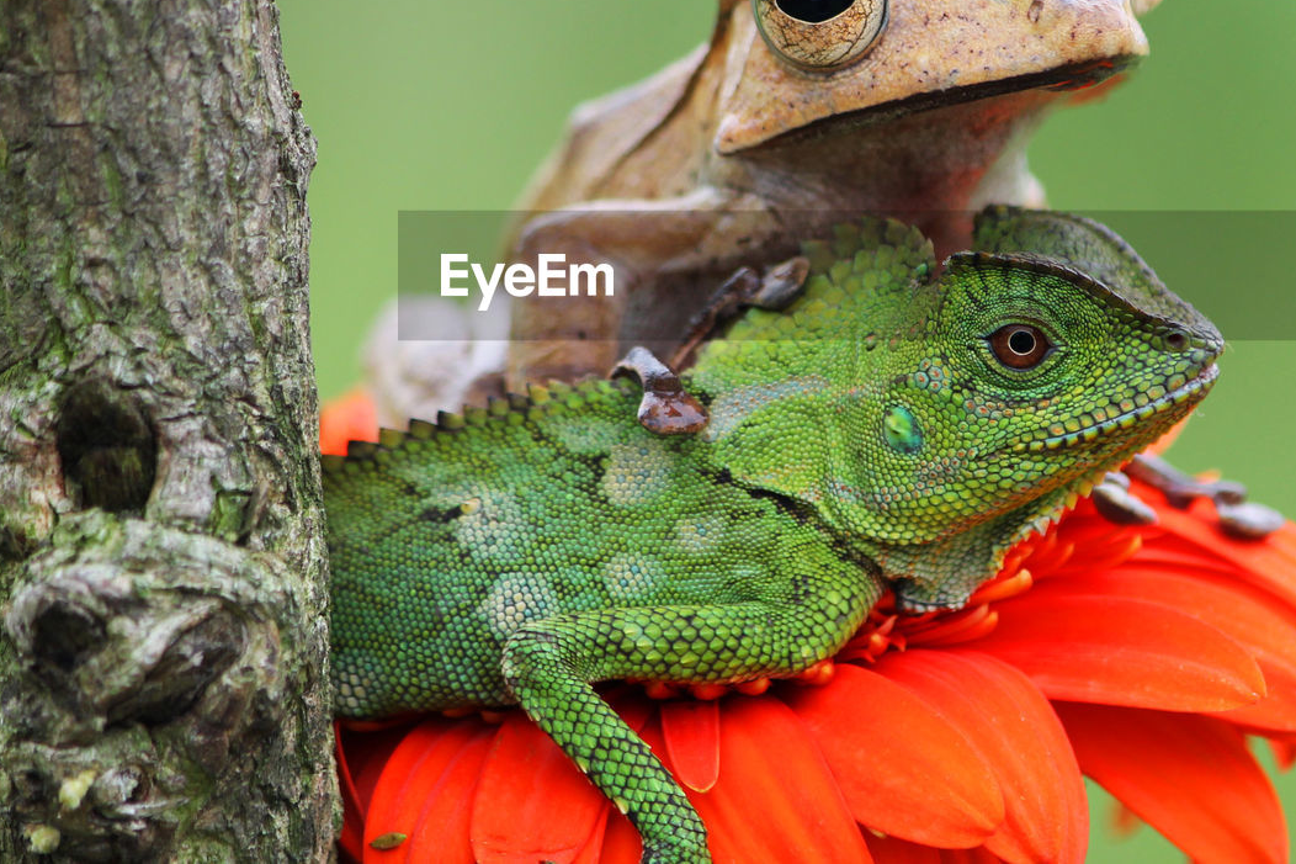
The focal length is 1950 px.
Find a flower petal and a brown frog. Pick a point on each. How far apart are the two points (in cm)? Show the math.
Flower petal: at (1122, 653), depth ≈ 13.6 cm
Brown frog: at (822, 115), depth ≈ 13.7 cm
Difference in the image plane ≈ 4.3 cm
Depth difference = 13.7 − 13.6 = 0.1 cm
Distance = √(difference in the image plane² + depth difference²) = √(4.3² + 0.1²) = 4.3 cm
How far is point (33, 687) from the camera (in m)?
0.112
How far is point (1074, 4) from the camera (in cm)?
13.0
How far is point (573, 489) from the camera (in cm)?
13.3
